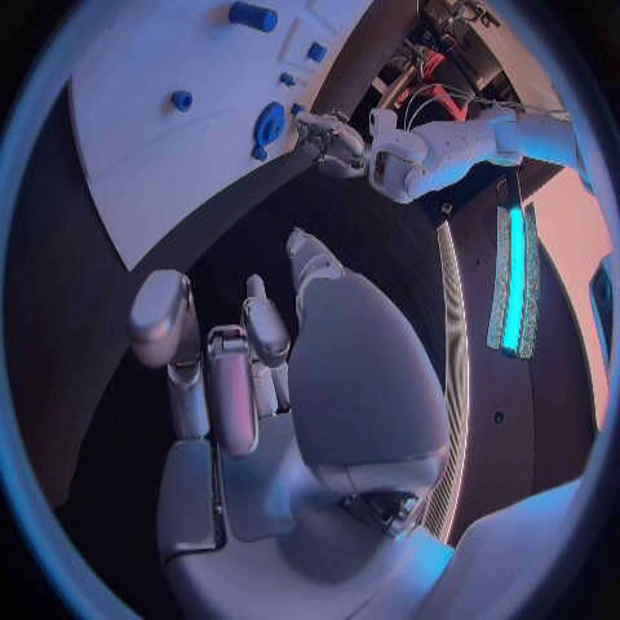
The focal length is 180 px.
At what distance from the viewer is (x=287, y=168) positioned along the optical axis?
1.386ft

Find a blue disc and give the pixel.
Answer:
(269, 125)

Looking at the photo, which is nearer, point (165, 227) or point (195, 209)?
point (165, 227)

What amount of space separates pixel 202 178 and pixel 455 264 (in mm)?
2458

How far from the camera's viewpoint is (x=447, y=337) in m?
1.374

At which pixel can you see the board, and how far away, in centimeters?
[169,142], 10.4 centimeters

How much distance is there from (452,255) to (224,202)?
98.86 inches

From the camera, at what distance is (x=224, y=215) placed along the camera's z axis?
11.89 inches

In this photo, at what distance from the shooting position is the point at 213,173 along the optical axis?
0.631ft

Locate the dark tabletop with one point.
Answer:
[78,386]

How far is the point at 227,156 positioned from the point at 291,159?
0.263 m

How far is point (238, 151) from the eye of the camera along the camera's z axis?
0.204 m

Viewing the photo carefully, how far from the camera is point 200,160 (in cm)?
15.6

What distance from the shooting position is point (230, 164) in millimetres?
209

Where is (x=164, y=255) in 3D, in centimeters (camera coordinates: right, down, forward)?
(-20.2, -6.4, 20.3)

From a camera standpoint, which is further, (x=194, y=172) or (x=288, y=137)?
(x=288, y=137)

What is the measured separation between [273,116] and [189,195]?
14.6 centimetres

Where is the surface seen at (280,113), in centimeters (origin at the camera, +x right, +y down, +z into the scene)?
(-3.4, -23.3, 19.6)

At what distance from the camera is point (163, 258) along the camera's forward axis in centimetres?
20.5
